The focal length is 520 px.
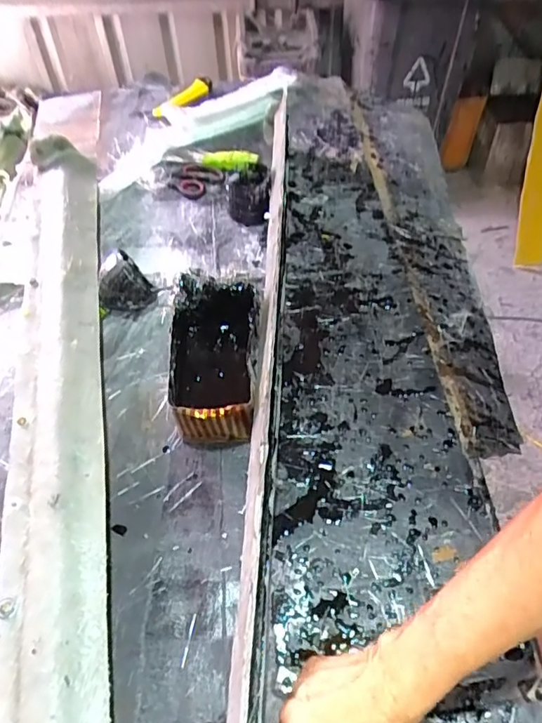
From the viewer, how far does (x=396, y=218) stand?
873 millimetres

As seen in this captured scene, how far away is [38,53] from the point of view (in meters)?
2.00

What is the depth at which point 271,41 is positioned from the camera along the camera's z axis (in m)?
1.81

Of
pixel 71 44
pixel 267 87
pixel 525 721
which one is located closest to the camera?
pixel 525 721

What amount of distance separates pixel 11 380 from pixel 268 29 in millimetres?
1656

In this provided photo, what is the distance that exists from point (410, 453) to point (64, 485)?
0.39 meters

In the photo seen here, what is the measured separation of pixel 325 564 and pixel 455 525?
147 mm

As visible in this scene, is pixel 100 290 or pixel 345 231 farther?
pixel 345 231

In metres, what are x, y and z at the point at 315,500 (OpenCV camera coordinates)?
(0.051, 0.158, 0.592)

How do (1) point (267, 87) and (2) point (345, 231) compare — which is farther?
(1) point (267, 87)

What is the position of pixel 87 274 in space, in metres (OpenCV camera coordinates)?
(-0.265, -0.126, 0.752)

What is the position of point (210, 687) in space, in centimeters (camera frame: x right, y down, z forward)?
(-5.7, 30.5, 48.7)

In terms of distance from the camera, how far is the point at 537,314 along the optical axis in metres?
1.81

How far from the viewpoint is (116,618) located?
0.52 metres

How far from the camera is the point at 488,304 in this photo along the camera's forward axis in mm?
1863

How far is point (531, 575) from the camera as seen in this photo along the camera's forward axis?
33.8cm

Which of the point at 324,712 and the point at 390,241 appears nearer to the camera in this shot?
the point at 324,712

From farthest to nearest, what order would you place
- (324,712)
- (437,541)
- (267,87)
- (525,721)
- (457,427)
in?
(267,87)
(457,427)
(437,541)
(525,721)
(324,712)

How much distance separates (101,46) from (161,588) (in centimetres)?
209.9

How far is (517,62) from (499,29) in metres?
0.27

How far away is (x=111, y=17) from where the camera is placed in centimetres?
188.9

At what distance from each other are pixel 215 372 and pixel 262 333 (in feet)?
0.27

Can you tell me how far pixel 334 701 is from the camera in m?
0.38
